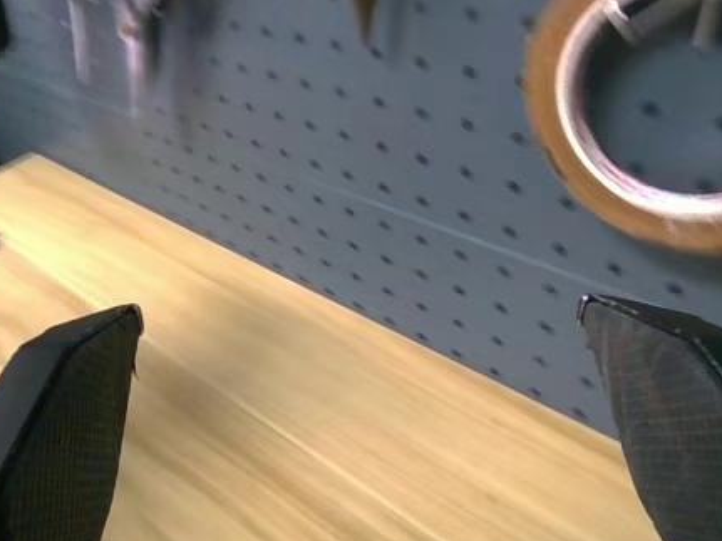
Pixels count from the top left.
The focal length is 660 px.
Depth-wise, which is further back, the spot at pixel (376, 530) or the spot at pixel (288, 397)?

spot at pixel (288, 397)

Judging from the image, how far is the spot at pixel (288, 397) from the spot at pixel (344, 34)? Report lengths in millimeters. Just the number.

196

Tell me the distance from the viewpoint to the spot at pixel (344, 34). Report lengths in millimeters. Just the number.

301

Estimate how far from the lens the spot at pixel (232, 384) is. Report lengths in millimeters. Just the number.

380

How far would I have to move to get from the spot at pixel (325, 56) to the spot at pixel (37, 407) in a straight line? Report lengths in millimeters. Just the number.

274

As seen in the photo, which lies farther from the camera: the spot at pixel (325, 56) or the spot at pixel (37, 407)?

spot at pixel (325, 56)

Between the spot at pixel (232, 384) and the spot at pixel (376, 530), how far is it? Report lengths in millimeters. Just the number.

121

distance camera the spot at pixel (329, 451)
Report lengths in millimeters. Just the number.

344

